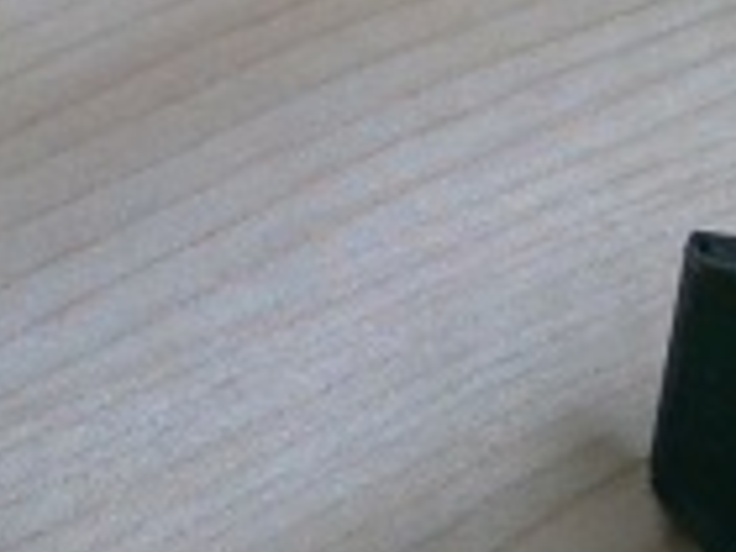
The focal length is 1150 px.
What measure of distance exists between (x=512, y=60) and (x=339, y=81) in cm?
1.9

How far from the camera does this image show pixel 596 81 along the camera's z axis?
130 mm

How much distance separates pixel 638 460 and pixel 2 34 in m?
0.077

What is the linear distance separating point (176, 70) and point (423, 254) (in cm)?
3.3

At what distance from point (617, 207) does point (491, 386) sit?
25 mm

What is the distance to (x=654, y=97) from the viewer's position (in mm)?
130

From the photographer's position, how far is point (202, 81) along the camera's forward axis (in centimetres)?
12.1

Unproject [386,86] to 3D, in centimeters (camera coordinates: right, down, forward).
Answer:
(0.1, -2.0, 12.5)

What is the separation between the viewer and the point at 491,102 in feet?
0.414

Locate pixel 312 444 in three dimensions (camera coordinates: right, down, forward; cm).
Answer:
(-0.5, 1.5, 10.5)

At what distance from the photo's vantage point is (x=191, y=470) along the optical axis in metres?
0.102

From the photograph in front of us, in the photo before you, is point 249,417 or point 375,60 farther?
point 375,60

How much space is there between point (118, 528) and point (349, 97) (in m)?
0.052

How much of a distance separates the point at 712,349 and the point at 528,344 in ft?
0.091

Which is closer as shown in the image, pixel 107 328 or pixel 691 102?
pixel 107 328

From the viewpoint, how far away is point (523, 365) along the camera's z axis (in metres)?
0.112

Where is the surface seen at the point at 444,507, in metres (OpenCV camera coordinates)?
(0.006, 0.021, 0.105)

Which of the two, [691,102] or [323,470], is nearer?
[323,470]

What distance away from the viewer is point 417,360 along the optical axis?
11.1cm

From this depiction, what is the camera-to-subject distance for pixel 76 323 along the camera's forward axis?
10.6cm

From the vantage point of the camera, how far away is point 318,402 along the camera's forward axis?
0.351 feet
